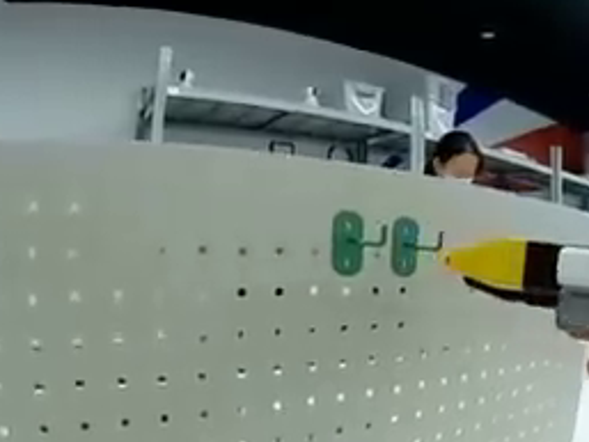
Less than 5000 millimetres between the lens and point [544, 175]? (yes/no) yes
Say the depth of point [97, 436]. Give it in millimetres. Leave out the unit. 255
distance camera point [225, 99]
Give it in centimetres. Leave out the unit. 238.7
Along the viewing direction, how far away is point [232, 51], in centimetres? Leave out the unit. 303.8
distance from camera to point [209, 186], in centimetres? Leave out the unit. 29.6
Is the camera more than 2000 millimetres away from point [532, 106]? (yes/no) yes
